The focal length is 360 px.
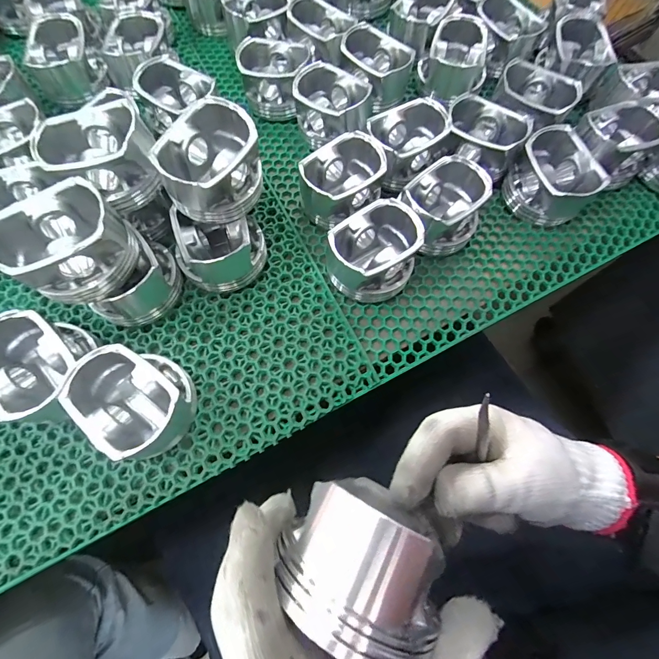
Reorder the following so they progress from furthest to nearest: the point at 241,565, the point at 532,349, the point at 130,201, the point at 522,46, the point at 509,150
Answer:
the point at 532,349
the point at 522,46
the point at 509,150
the point at 130,201
the point at 241,565

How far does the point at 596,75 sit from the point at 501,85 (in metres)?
0.12

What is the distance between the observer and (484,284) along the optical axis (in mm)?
320

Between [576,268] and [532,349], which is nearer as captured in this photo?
[576,268]

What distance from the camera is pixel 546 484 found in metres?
0.19

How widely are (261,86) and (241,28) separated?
83 millimetres

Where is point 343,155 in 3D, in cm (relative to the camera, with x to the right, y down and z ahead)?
(1.3, -16.0, 32.8)

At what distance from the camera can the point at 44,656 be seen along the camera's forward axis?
0.38 meters

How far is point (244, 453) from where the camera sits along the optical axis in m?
0.27

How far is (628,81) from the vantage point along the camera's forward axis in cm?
35.5

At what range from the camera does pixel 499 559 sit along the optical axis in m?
0.27

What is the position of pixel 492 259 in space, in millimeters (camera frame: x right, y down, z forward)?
(151, -65, 330)

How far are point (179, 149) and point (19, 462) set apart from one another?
0.857ft

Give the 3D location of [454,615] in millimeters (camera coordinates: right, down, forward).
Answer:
(51, 118, 146)

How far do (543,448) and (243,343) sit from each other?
0.735 feet

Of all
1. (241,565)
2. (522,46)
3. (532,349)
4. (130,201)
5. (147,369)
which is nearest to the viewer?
(241,565)

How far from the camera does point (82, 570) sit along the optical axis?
46.5 centimetres

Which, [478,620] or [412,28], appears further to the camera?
[412,28]

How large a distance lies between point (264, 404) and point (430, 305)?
16.4 centimetres

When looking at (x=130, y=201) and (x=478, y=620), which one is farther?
(x=130, y=201)

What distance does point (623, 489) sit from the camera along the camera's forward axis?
21.1 centimetres

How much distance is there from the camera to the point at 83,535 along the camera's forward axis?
25.1cm

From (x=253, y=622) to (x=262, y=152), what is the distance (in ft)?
1.27
